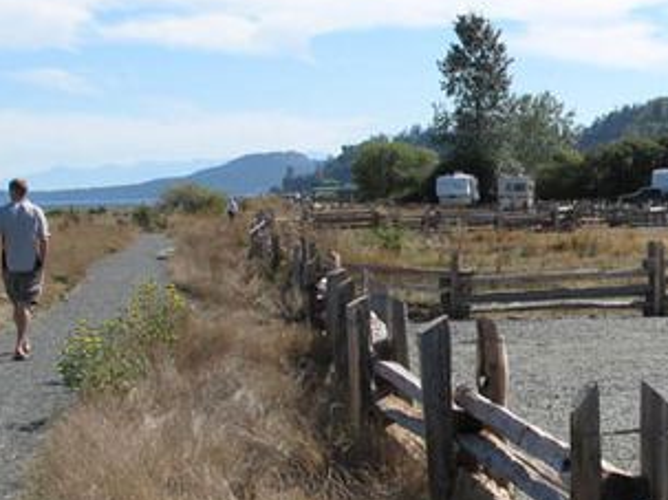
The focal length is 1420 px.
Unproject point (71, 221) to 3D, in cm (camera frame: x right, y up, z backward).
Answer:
(-1136, 120, -6319)

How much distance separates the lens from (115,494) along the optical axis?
6.98m

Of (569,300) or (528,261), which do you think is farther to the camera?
(528,261)

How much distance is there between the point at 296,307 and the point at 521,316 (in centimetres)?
451

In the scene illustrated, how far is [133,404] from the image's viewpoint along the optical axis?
9638 mm

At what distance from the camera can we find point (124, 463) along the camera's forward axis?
7.44m

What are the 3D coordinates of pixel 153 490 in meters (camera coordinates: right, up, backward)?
(-0.88, -1.18, -6.98)

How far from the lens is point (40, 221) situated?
45.3 feet

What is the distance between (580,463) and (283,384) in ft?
20.8

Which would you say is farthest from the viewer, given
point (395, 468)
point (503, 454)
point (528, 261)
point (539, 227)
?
point (539, 227)

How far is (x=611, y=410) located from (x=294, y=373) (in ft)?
8.50

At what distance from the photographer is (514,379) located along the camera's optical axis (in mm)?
13175

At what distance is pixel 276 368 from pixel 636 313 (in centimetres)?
985

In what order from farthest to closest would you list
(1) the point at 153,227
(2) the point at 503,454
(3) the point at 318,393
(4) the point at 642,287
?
(1) the point at 153,227
(4) the point at 642,287
(3) the point at 318,393
(2) the point at 503,454

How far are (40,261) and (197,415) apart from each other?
538 centimetres

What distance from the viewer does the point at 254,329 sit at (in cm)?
1438

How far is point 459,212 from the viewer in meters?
52.0

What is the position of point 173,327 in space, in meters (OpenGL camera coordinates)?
(-1.50, -0.73, -13.50)

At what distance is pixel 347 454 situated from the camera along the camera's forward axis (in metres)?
8.11

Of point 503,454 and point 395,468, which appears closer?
point 503,454

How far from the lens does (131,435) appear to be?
8218mm

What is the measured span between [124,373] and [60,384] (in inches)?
57.1

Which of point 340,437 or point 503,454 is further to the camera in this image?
point 340,437
